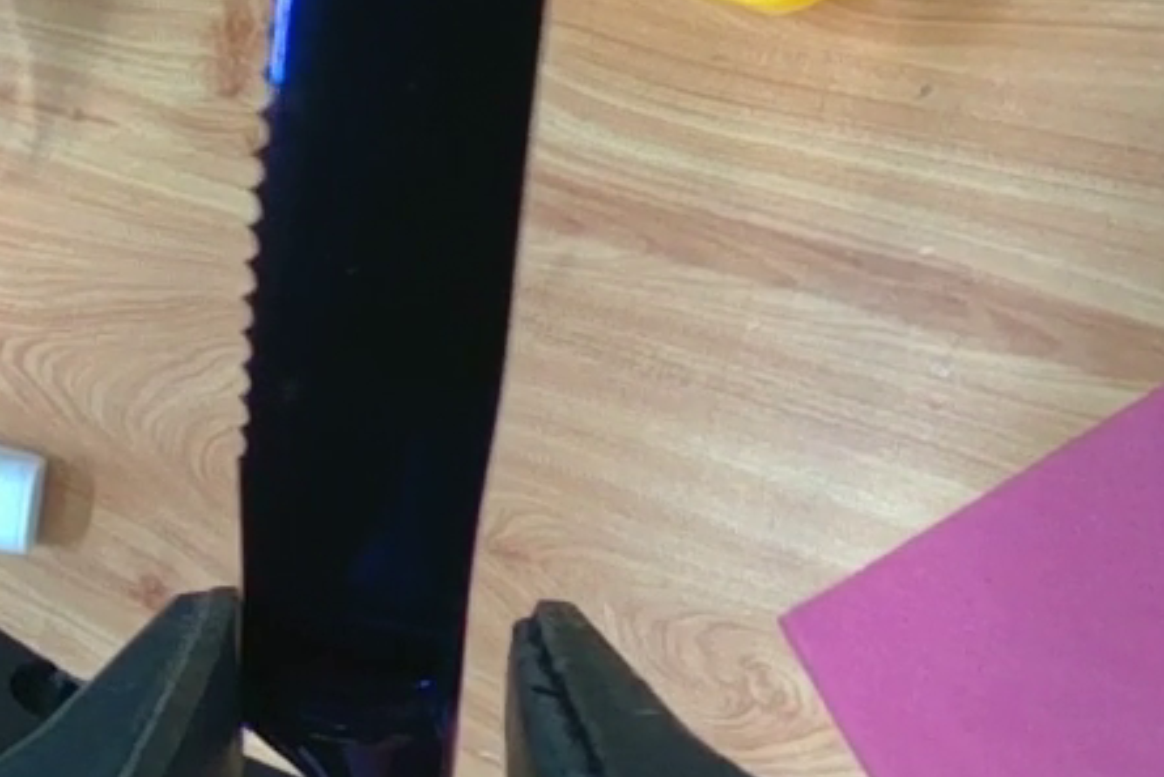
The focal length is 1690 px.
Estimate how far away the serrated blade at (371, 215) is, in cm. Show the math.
True size: about 1.9 cm
Endpoints: (258, 203), (518, 232)
Size in the image = sqrt((518 - 258)^2 + (232 - 203)^2) = 262 px
Distance from the camera = focal length * true size / size in the image = 1690 * 1.9 / 262 = 12.3 cm
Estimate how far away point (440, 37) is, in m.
0.11
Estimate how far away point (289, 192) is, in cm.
11.9
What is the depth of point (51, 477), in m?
0.55
